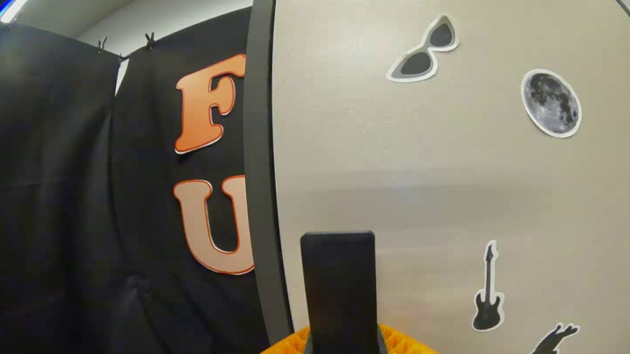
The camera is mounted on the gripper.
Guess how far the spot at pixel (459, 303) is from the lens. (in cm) 13.3cm.
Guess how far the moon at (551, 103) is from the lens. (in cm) 12.8cm.
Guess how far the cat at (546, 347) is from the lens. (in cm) 11.5cm.
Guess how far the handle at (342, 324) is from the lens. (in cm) 10.9cm.
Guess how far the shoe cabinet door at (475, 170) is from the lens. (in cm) 13.7cm.
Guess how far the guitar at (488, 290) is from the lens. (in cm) 13.0cm.
